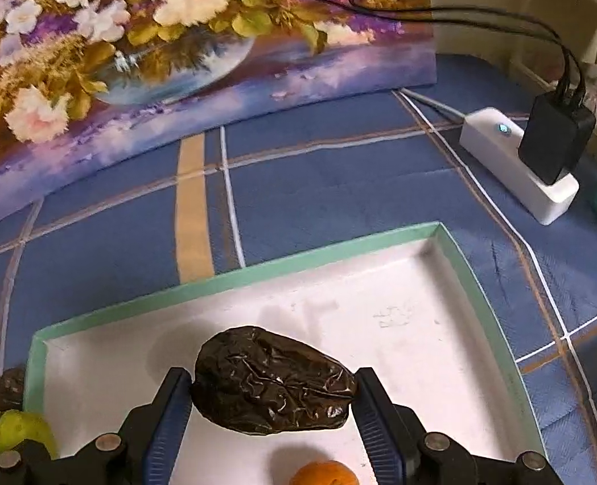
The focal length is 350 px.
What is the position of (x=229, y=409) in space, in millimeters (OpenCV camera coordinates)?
(-20, 48, 91)

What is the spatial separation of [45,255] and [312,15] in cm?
34.5

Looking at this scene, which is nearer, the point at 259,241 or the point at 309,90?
the point at 259,241

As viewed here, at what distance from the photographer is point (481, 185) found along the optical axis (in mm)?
260

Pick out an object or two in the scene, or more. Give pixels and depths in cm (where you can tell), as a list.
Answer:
- dark brown wrinkled fruit (247, 373): 9.4 cm
- charger (557, 138)

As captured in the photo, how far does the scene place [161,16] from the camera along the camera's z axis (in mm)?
260

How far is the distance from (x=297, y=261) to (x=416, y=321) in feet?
0.263

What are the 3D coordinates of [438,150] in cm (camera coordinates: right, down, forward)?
(12.5, -8.4, 28.8)

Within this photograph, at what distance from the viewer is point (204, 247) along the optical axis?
241 mm

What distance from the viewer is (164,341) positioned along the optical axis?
0.207m

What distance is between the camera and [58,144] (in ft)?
1.005

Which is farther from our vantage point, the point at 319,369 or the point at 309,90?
the point at 309,90

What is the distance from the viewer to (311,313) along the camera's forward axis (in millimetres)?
208

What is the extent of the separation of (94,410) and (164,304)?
0.089 meters

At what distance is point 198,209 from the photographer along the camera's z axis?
0.267 meters

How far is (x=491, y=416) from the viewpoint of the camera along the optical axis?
0.511 ft

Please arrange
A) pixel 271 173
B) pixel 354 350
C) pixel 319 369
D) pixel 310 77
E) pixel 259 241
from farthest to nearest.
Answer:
pixel 310 77 > pixel 271 173 > pixel 259 241 > pixel 354 350 > pixel 319 369

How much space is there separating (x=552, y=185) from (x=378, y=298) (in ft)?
0.563
